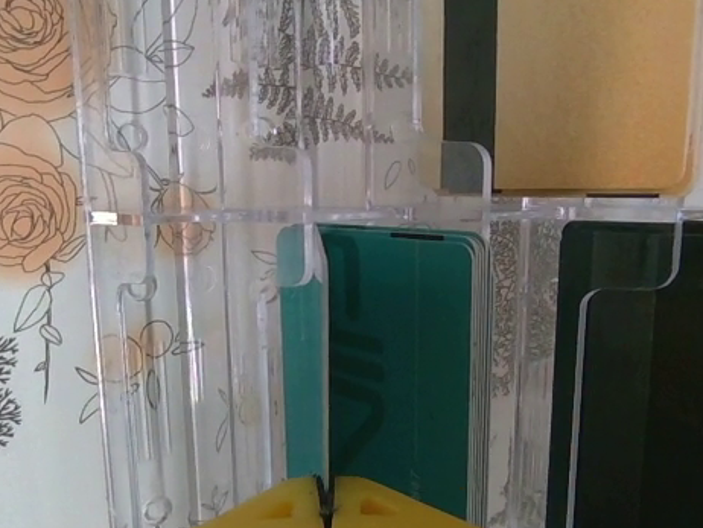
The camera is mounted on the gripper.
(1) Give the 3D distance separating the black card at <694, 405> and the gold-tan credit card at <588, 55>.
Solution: approx. 0.071 m
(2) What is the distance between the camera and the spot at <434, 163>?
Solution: approx. 0.130 m
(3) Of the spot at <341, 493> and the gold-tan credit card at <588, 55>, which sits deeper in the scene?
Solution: the gold-tan credit card at <588, 55>
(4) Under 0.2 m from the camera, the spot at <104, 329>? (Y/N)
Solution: Y
